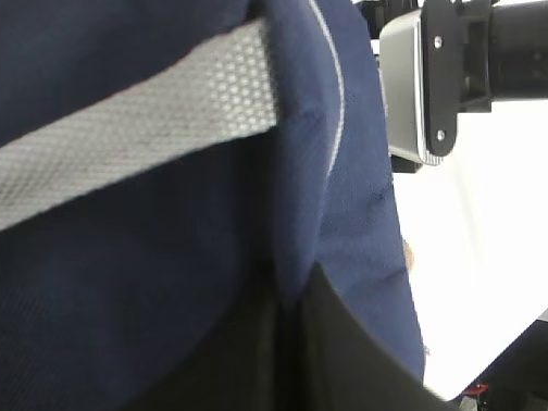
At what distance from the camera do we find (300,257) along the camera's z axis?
0.349ft

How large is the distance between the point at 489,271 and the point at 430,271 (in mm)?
109

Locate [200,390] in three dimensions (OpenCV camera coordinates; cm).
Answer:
(-0.9, 2.3, 6.9)

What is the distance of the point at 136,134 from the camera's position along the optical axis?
10.3cm

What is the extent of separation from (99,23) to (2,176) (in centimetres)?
3.7

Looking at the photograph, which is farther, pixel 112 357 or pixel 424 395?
pixel 112 357

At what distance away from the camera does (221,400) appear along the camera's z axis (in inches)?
2.62

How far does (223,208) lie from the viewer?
0.385ft

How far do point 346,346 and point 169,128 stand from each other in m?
0.052

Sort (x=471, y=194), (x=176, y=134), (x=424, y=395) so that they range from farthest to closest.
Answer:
1. (x=471, y=194)
2. (x=176, y=134)
3. (x=424, y=395)

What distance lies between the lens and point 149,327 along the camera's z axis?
0.127m

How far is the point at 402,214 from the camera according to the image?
1.620 ft

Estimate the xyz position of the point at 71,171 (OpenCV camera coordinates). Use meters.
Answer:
(-0.040, -0.007, 0.105)

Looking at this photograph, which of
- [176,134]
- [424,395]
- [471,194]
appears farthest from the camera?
[471,194]

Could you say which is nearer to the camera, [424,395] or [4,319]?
[424,395]

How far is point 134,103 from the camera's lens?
0.334 ft

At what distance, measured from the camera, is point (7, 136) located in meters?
0.116

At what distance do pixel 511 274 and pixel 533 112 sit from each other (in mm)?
200

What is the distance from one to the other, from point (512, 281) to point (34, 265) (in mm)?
602

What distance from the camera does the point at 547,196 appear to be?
2.220ft

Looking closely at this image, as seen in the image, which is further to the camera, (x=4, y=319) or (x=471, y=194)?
(x=471, y=194)

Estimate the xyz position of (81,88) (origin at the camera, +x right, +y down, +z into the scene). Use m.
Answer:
(-0.041, -0.025, 0.114)
